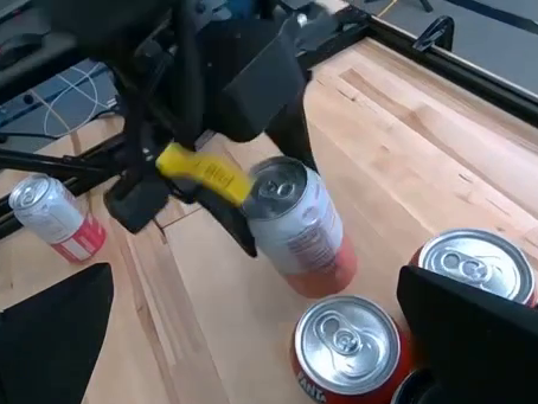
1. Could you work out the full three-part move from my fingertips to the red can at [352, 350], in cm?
5.5 centimetres to the right, then 8.4 centimetres down, then 6.9 centimetres forward
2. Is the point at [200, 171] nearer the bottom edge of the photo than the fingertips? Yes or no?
no
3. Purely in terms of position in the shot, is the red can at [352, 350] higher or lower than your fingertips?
lower
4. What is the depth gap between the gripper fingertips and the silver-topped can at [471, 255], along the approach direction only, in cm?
9.7 centimetres
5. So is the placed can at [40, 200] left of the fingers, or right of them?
left
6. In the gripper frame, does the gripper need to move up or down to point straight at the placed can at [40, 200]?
down
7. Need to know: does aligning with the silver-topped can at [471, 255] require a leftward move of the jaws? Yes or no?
no
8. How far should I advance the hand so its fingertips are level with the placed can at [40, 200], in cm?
32.3 centimetres
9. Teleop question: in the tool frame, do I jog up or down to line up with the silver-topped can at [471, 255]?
down
